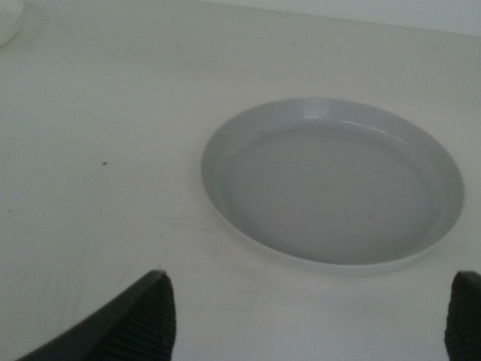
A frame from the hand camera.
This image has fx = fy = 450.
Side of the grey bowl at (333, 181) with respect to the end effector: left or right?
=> Should be right.
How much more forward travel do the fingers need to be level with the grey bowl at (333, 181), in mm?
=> Roughly 211 mm.
